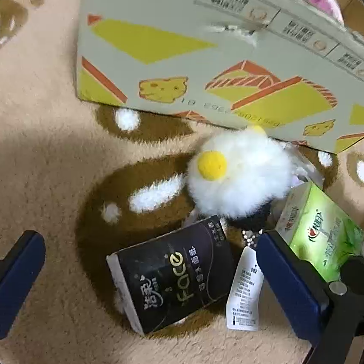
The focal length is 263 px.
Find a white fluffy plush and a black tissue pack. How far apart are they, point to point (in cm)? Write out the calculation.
White fluffy plush: at (240, 174), depth ≈ 12.9 cm
Black tissue pack: at (176, 277), depth ≈ 11.9 cm
Offset in the image plane ≈ 6.0 cm
Depth offset = 12.9 − 11.9 = 1.0 cm
Straight-line distance = √(offset in the image plane² + depth offset²) = √(6.0² + 1.0²) = 6.1 cm
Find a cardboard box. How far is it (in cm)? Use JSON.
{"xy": [197, 51], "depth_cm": 11.8}
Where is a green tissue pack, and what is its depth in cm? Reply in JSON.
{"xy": [321, 230], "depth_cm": 13.4}
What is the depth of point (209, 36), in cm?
10.8
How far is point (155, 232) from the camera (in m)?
0.148
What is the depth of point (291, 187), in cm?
17.1
